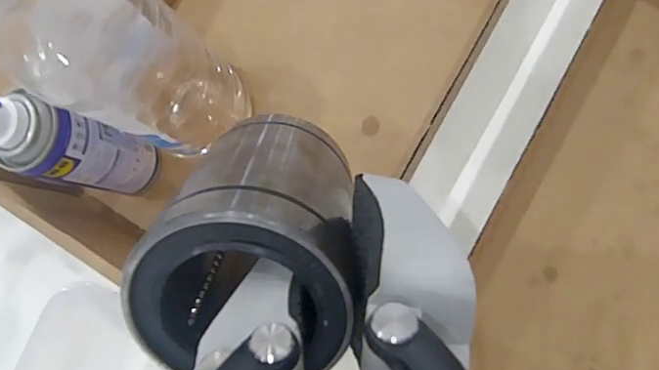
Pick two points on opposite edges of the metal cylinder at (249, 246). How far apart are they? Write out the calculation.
Actual size ~ 4.9 cm
Edge pixels: (137, 243), (356, 250)
Apparent size = sqrt((356 - 137)**2 + (250 - 243)**2) = 219 px
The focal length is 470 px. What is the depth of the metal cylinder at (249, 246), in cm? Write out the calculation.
Distance = focal length * actual size / apparent size = 470 * 4.9 / 219 = 10.5 cm
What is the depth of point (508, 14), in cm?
27.4
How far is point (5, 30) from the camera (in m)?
0.16
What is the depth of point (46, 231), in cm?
25.0
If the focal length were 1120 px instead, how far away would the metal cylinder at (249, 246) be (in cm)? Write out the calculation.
Distance = focal length * actual size / apparent size = 1120 * 4.9 / 219 = 25.1 cm
